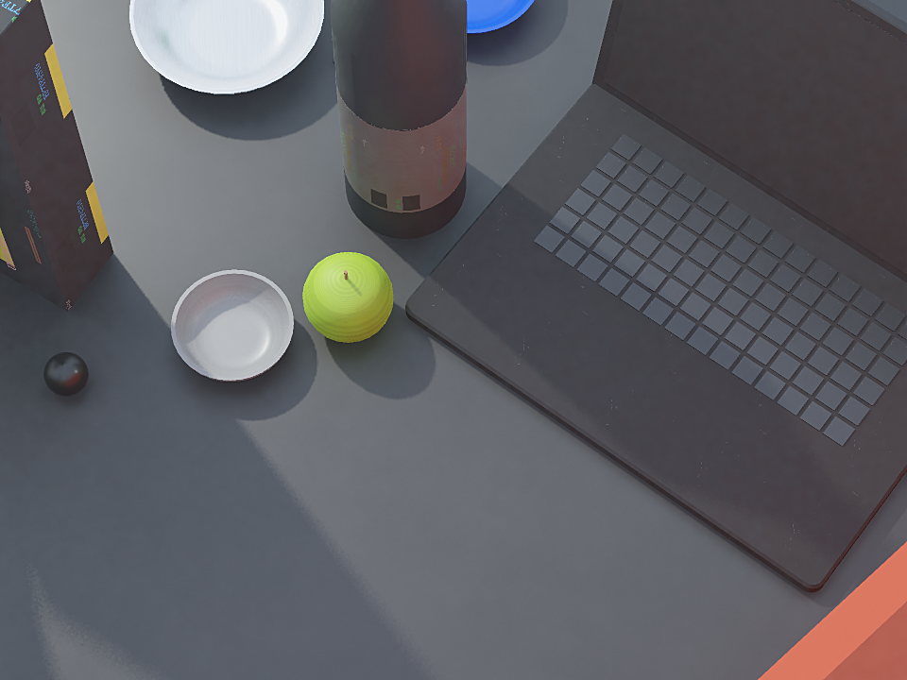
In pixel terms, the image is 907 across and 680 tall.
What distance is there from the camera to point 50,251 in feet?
5.189

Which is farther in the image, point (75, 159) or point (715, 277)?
point (715, 277)

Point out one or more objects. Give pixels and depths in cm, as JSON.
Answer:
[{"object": "laptop", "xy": [713, 268], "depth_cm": 166.1}, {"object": "bowl", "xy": [231, 325], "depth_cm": 165.3}]

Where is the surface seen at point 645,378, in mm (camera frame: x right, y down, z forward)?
(134, 27, 1626)

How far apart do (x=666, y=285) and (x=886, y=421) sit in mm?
181

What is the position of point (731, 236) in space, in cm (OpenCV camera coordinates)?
(19.9, -7.4, 167.2)

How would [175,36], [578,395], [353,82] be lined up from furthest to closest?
[175,36] → [578,395] → [353,82]

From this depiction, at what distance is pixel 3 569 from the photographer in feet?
5.182

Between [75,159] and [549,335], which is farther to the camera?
[549,335]

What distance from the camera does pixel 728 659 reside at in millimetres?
1552

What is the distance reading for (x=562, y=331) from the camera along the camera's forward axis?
1642 millimetres

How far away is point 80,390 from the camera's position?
1.623 meters

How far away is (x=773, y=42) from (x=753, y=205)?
148 millimetres

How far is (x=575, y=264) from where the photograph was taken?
5.459 ft

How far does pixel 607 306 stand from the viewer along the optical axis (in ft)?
5.413

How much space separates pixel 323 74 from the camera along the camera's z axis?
5.727 feet

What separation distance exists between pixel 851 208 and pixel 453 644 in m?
0.416

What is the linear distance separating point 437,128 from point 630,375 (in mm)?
223
